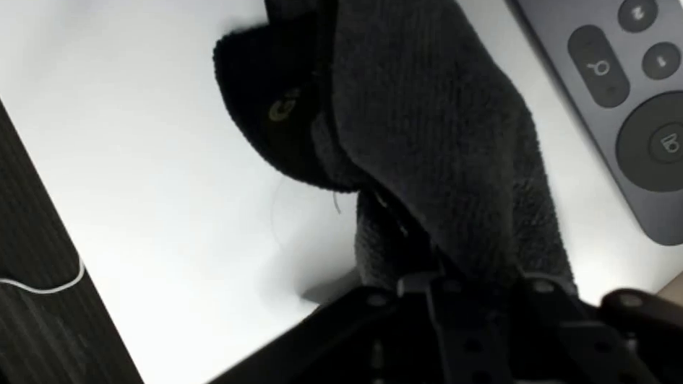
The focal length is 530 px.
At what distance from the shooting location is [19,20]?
222 mm

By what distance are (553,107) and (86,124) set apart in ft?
0.636

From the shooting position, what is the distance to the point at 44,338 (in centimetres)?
129.0

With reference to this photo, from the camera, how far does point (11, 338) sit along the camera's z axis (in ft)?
4.268

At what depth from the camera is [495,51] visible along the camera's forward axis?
0.653 feet

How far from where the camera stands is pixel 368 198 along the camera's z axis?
0.162 m

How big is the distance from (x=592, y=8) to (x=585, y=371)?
0.143m

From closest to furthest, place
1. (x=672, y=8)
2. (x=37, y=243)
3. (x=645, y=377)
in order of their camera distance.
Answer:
1. (x=645, y=377)
2. (x=672, y=8)
3. (x=37, y=243)

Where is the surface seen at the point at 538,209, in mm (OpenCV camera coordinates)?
(54, 5, 142)

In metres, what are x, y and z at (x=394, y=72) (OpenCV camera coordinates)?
(0.014, -0.031, 0.136)

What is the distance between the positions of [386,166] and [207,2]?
4.60 inches

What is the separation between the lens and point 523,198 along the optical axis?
0.140m

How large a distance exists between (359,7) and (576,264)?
149 millimetres

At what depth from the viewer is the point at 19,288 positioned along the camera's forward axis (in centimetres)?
124.8

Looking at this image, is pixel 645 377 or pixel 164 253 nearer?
pixel 645 377

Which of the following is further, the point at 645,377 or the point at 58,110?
the point at 58,110

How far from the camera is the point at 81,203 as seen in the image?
0.812ft

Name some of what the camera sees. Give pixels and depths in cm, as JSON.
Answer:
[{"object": "grey remote", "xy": [629, 88], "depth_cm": 18.9}, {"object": "towel", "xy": [428, 101], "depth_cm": 13.4}, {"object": "white counter", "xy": [145, 175], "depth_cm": 23.8}]
